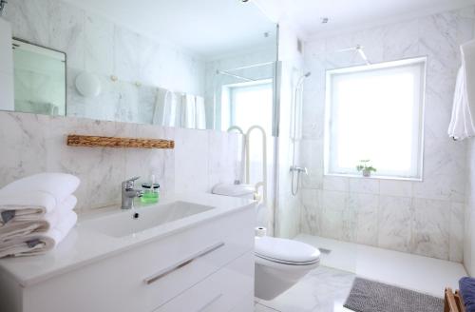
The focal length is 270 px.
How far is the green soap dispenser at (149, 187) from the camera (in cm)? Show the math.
Opposite edges: (151, 175), (149, 204)
Physical span ≈ 13.2 cm
Span in pixels = √((151 - 149)² + (204 - 175)²) = 29 px
Depth = focal length × physical span / span in pixels = 270 × 13.2 / 29 = 122.9 cm
